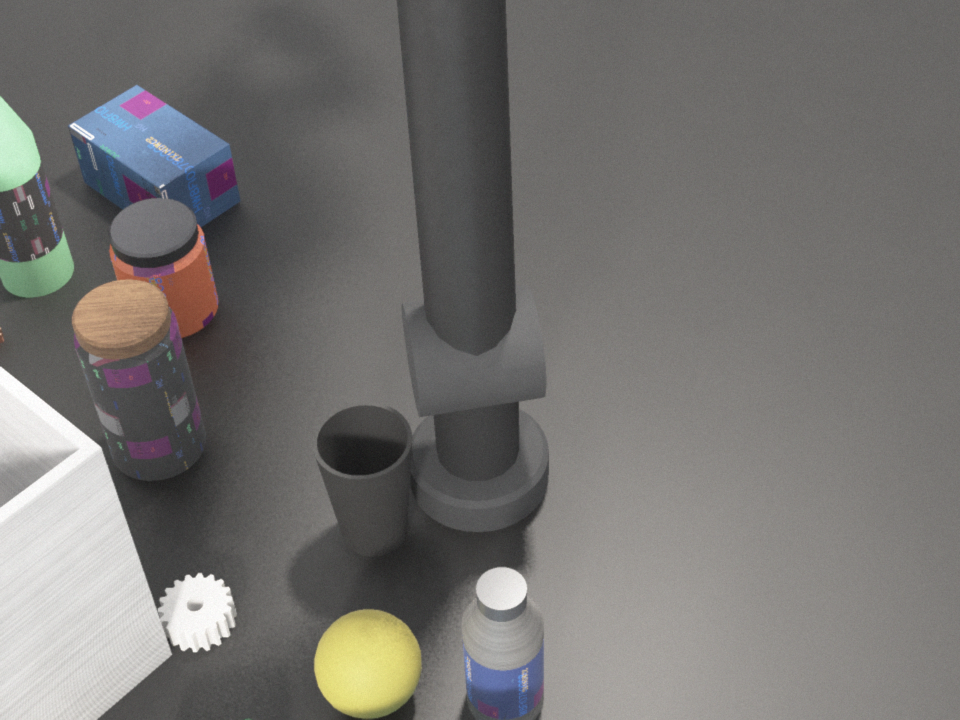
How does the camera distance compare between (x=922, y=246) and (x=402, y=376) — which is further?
(x=922, y=246)

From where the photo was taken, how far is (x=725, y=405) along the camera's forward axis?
1.142m

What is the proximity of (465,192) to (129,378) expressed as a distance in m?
0.295

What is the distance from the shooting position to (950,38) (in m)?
1.447

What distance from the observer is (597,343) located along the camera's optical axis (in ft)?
3.905

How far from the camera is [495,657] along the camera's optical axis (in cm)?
89.9

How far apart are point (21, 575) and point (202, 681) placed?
0.188 m

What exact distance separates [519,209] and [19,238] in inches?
16.36

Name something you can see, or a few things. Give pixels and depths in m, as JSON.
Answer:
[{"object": "gear", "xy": [197, 612], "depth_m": 1.007}]

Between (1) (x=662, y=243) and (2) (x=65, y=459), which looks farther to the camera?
(1) (x=662, y=243)

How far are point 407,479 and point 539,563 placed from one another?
11.5 centimetres

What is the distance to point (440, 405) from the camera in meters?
0.977

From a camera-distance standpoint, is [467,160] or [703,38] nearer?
[467,160]

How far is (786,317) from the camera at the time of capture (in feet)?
3.947

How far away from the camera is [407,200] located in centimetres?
131.3

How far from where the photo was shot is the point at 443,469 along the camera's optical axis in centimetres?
106.4

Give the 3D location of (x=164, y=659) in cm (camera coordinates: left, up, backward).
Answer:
(21.1, -20.0, -100.5)

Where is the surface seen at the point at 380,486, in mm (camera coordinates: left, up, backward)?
(65, -83, -989)
